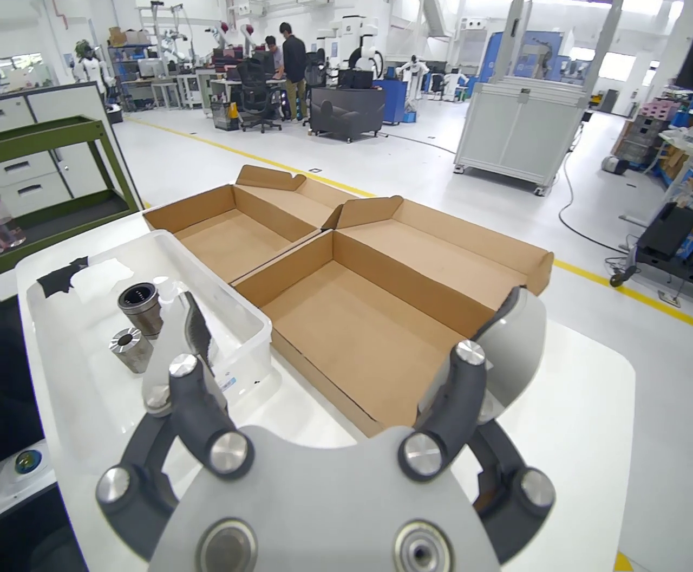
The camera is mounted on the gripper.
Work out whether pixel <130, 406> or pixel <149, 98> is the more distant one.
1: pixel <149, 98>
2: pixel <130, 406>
1
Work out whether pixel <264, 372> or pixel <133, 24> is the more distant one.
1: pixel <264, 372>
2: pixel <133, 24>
2
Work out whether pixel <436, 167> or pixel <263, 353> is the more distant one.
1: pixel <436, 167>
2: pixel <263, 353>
1
